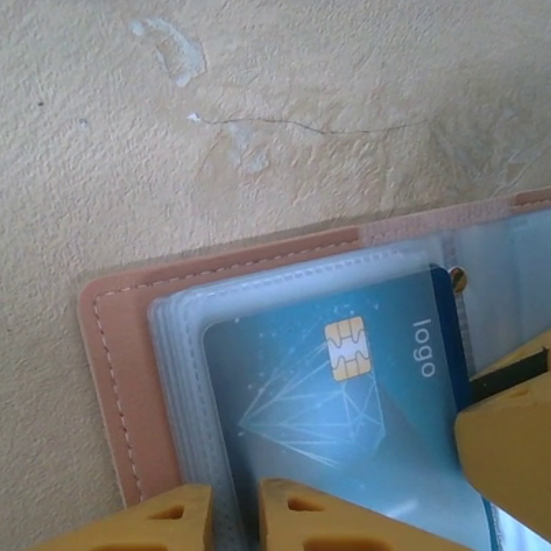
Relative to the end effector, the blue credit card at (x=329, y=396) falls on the right.
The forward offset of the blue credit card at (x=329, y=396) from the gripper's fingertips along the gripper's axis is 1.3 cm.
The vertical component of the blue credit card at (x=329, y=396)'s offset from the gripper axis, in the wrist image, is 1.4 cm up.
